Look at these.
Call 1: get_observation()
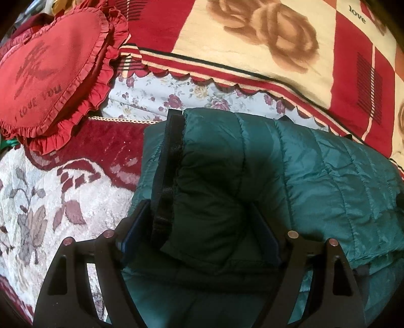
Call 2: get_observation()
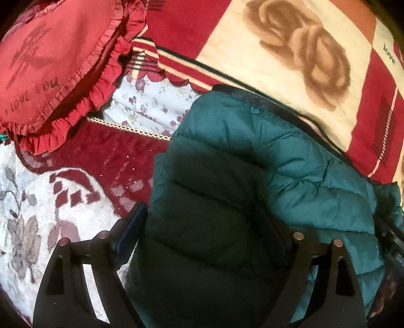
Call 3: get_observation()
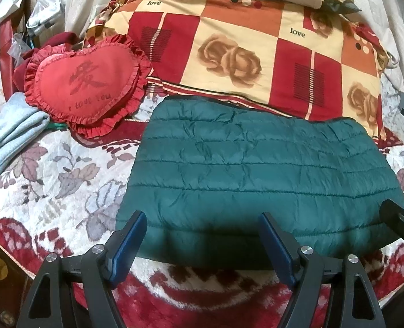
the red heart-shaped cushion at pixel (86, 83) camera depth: 41.1 cm
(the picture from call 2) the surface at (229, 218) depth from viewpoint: 10.2 cm
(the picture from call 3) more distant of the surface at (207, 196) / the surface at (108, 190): the surface at (108, 190)
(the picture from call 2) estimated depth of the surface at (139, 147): 22.0 cm
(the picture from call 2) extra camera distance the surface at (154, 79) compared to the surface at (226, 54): 3.1 cm
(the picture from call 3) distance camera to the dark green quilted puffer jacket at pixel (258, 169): 19.2 cm
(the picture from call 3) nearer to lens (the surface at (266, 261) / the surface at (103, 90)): the surface at (266, 261)
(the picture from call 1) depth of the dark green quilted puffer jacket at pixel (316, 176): 10.9 cm
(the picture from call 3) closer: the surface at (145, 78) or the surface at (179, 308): the surface at (179, 308)
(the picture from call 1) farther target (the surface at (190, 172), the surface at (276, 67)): the surface at (276, 67)
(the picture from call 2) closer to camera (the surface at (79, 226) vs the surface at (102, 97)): the surface at (79, 226)
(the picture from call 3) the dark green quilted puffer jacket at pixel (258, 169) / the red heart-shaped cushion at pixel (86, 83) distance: 52.9 cm
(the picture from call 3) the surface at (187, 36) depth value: 47.2 cm
